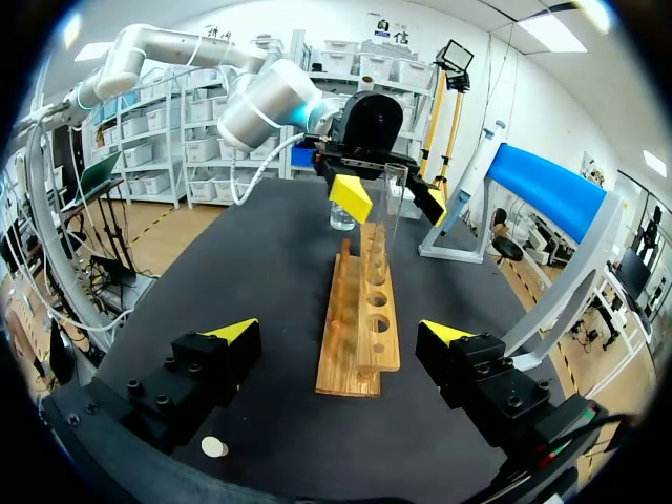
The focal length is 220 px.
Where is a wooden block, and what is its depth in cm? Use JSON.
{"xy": [379, 336], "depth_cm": 17.6}
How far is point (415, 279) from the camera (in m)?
0.379
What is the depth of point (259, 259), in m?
0.378
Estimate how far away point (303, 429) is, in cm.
16.0
